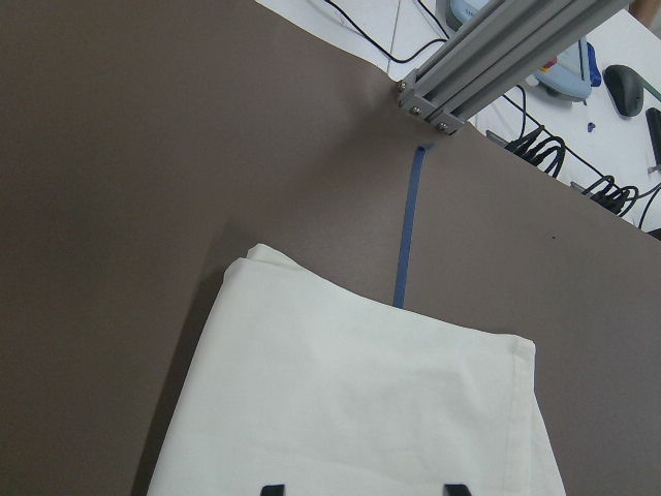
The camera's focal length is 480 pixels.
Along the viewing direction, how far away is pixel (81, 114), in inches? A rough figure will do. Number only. 12
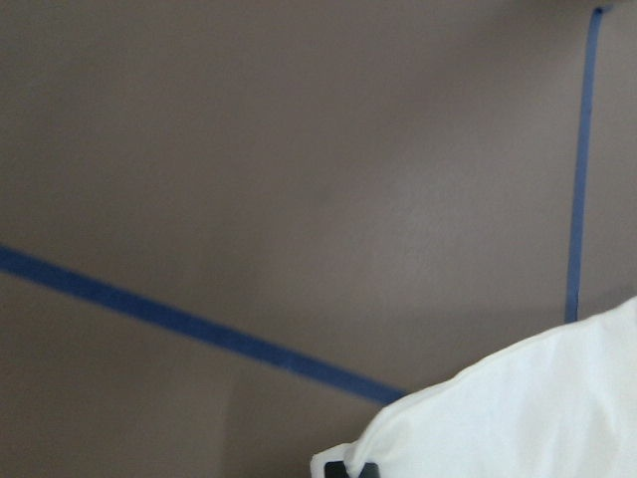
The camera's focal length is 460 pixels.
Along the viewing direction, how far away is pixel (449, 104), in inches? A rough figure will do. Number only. 13
